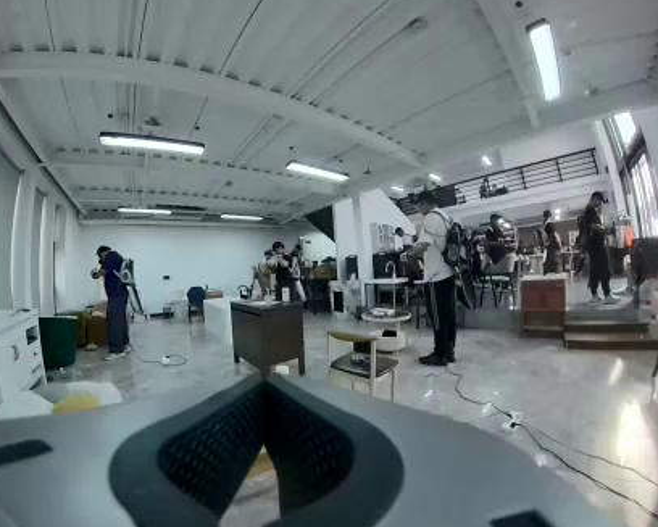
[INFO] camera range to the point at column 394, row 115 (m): 2.8
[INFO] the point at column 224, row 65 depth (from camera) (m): 1.6
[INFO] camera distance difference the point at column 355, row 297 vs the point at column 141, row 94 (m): 3.5
